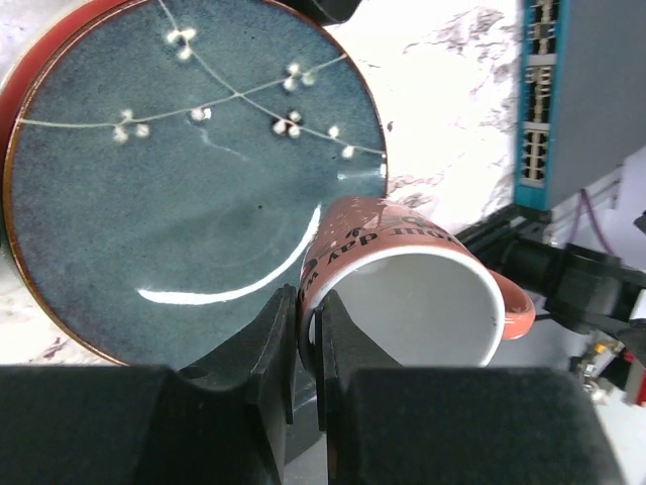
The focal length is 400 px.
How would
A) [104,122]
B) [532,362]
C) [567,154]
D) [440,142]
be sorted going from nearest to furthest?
[104,122]
[440,142]
[567,154]
[532,362]

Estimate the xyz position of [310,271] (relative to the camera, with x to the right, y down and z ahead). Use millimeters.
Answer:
(-6, 8, 137)

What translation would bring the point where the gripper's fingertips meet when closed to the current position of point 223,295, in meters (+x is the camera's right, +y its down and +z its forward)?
(-0.058, 0.011, 0.100)

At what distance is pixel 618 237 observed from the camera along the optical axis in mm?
685

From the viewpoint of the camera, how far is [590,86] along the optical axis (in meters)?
0.43

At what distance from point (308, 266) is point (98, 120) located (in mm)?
121

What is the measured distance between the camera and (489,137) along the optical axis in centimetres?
42.2

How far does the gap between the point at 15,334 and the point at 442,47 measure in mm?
379

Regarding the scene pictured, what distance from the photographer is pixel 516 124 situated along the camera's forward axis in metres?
0.45

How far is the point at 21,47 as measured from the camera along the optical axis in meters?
0.19

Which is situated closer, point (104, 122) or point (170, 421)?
point (170, 421)

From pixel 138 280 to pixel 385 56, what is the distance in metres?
0.25

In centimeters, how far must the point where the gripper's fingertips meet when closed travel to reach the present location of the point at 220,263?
11.2

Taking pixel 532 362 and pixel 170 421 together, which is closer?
pixel 170 421

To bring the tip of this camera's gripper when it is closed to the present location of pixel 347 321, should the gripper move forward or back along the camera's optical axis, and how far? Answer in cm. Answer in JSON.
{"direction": "back", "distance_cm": 4.3}

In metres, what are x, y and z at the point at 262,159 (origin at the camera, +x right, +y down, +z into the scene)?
(-0.038, -0.053, 0.238)

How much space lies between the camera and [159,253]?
8.66 inches

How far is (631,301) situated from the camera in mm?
390

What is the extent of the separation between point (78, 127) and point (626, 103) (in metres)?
0.60

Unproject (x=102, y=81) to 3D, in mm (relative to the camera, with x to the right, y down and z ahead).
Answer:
(-98, -72, 171)

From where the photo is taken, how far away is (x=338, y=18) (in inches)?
8.08

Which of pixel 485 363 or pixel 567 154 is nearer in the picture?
pixel 485 363

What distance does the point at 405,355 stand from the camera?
0.17 m

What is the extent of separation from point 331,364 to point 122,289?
17.0 cm

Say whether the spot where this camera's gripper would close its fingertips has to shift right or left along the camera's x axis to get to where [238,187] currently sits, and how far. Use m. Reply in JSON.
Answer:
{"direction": "left", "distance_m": 0.045}

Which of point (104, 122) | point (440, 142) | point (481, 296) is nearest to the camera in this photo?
point (481, 296)

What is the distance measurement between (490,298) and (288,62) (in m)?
0.17
